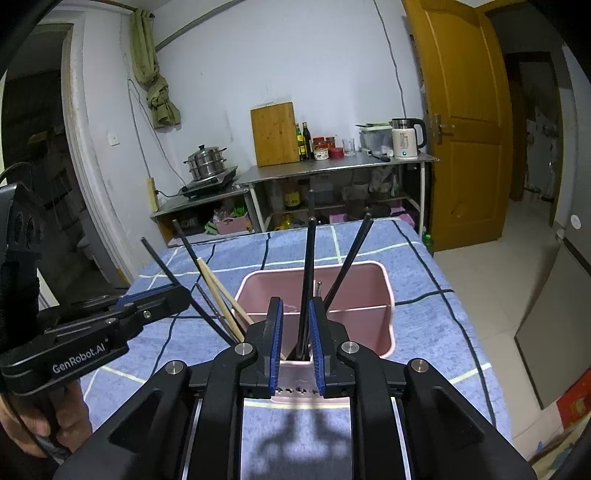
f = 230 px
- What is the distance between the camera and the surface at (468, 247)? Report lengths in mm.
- 1395 mm, roughly.
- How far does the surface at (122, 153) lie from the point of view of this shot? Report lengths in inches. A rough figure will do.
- Around 41 in.
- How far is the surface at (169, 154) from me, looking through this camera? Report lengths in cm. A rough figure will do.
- Somewhere near 149 cm.
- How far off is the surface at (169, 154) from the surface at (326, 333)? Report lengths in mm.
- roughly 1885 mm
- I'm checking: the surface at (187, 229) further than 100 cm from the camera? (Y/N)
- Y
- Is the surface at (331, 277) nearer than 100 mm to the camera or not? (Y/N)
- N
